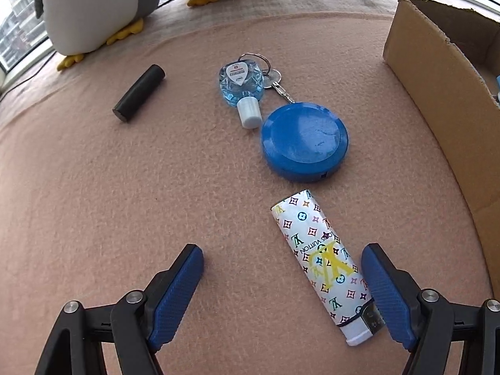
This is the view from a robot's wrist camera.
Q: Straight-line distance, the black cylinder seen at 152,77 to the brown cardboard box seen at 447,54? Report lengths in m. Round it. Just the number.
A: 0.21
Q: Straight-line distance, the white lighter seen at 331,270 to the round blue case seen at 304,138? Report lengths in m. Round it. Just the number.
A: 0.07
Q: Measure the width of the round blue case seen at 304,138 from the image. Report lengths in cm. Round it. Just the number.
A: 5
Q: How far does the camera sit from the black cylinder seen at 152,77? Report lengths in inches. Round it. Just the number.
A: 6
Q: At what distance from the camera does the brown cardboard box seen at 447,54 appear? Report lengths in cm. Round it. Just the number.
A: 10
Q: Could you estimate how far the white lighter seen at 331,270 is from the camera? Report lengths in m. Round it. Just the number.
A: 0.10
